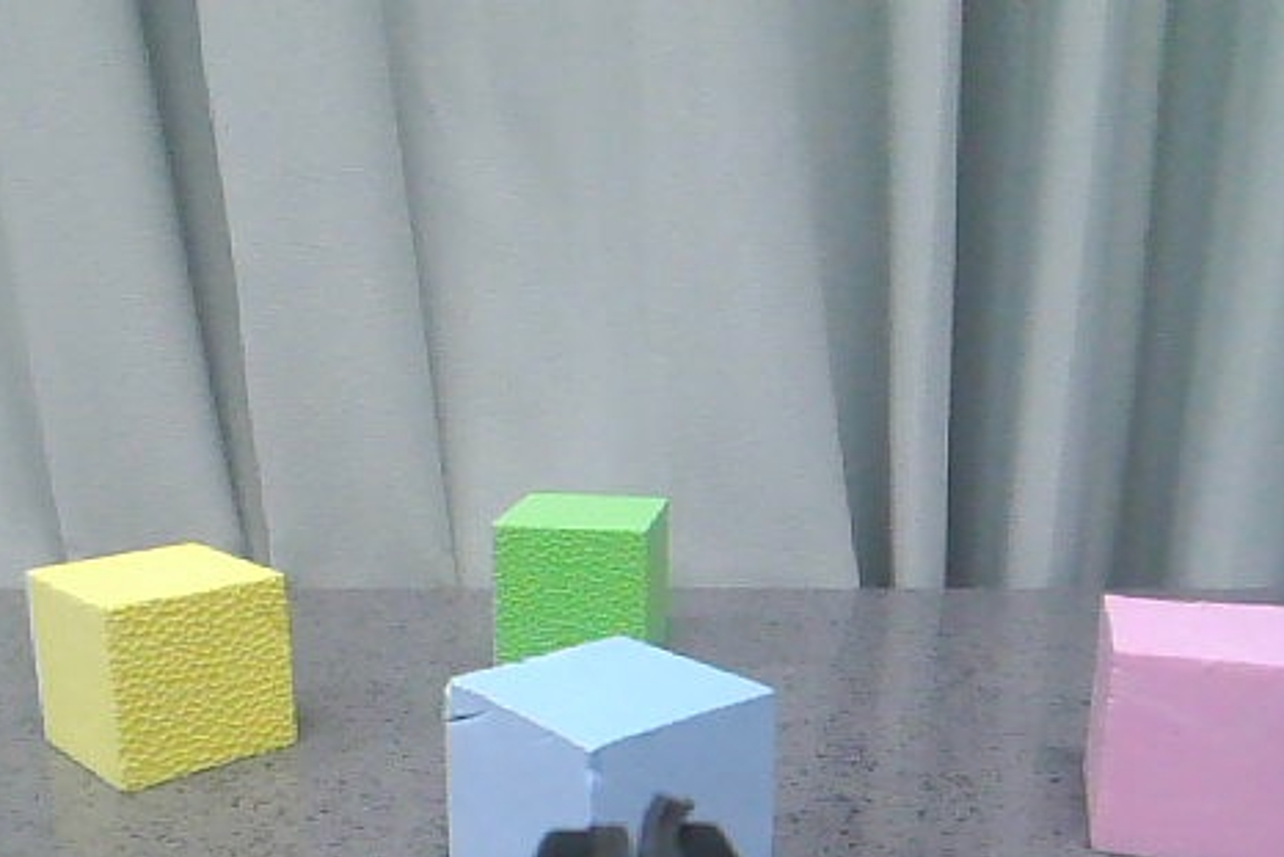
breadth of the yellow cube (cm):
8.3
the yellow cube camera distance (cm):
41.8
